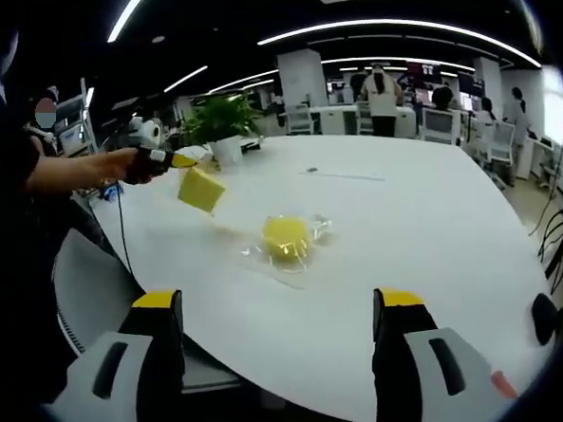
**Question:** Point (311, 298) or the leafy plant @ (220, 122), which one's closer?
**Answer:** point (311, 298)

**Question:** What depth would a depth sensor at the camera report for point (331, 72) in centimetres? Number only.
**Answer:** 464.6

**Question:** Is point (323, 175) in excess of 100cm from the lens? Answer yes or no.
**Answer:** No

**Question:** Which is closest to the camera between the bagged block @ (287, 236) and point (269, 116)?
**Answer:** bagged block @ (287, 236)

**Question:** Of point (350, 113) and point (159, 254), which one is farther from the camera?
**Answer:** point (350, 113)

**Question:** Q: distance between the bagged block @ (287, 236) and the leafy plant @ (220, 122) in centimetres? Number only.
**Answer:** 67.1

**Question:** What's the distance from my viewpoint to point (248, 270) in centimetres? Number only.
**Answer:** 32.8

